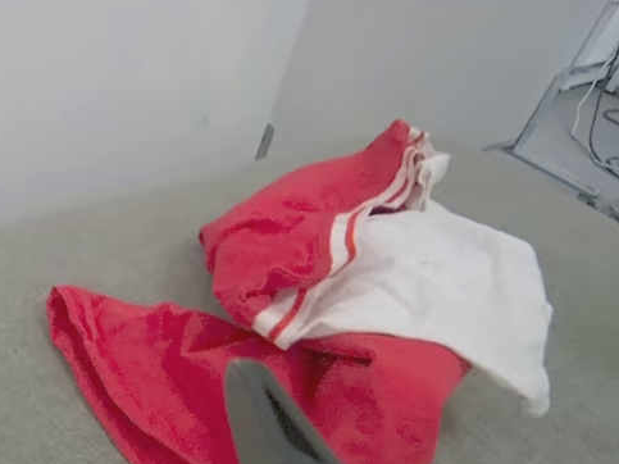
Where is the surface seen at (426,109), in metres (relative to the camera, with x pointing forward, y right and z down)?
(1.209, 0.185, -0.204)

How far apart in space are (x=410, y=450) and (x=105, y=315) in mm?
135

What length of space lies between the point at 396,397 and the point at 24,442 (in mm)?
140

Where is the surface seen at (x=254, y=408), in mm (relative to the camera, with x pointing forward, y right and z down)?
(92, -8, 25)

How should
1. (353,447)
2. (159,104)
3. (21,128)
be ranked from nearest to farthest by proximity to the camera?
(353,447) < (21,128) < (159,104)

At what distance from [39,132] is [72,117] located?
3.5 centimetres

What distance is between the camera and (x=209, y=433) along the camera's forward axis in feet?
0.819

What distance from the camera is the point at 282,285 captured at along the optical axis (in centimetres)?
28.3

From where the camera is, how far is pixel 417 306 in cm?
29.1

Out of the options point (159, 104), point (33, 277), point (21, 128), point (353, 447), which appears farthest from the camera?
point (159, 104)

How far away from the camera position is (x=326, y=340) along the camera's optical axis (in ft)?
0.875

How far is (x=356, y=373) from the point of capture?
0.257 meters

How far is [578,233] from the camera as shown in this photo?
0.603m

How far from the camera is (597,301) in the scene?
500 millimetres

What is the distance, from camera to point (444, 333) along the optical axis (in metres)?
0.283

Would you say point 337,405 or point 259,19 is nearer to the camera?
point 337,405

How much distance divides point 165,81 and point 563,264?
1.163 feet

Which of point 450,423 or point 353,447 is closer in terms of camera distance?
point 353,447

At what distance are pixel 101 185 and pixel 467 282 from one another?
0.394m

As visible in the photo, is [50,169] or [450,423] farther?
[50,169]

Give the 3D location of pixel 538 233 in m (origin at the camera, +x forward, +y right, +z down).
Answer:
(0.564, 0.169, 0.004)

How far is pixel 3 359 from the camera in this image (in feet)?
0.803

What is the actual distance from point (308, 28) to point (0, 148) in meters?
0.443
